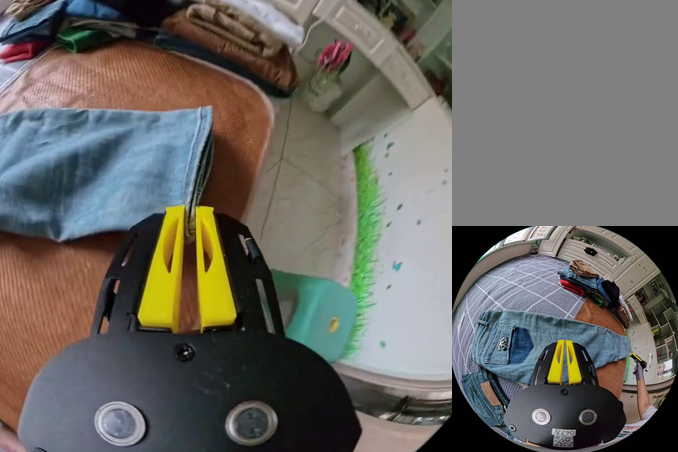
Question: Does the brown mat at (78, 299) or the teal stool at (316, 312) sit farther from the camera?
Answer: The teal stool

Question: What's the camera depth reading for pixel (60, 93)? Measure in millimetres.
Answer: 221 millimeters

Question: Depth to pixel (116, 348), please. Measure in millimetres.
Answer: 42 millimeters

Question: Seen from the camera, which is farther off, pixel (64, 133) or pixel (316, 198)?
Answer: Pixel (316, 198)

